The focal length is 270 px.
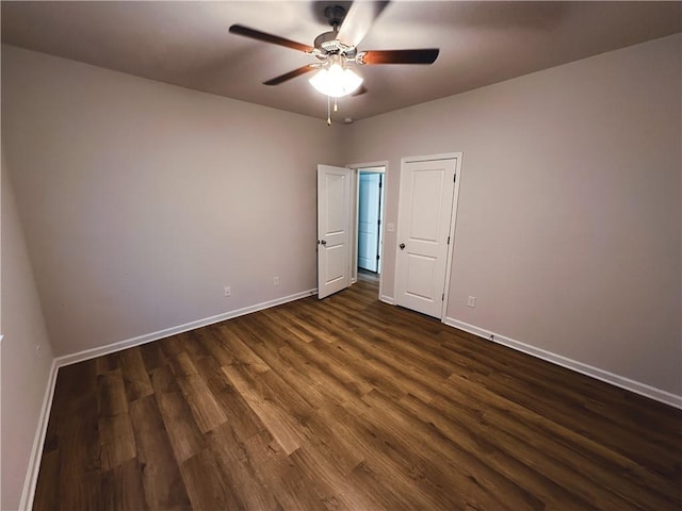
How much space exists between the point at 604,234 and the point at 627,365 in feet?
3.54

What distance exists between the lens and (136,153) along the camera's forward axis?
248 centimetres

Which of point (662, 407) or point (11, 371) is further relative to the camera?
point (662, 407)

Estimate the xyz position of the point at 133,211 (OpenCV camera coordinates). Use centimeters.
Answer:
(-197, -42, 253)

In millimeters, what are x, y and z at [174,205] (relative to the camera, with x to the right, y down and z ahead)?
(-1723, -512, 2746)

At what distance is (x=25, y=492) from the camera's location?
4.26 ft

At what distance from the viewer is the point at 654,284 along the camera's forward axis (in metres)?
1.98

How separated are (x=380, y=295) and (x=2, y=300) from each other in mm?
3538

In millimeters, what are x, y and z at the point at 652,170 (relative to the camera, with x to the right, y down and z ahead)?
(2238, -608, 1908)

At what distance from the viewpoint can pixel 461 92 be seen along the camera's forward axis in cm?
274

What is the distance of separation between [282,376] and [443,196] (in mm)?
2549

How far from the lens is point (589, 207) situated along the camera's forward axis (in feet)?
7.14

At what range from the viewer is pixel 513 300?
2.69 m

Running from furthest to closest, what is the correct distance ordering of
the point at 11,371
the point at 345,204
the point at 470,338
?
the point at 345,204
the point at 470,338
the point at 11,371

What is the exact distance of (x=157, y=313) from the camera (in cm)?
281

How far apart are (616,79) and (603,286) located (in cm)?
158

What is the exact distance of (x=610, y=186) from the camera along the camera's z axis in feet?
6.81

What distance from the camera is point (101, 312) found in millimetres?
2496

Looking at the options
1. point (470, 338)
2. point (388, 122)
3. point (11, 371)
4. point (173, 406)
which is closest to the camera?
point (11, 371)

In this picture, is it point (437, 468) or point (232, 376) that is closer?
point (437, 468)

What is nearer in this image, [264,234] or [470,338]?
[470,338]

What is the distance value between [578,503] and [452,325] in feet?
6.21

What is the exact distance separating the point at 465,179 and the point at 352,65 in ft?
5.28
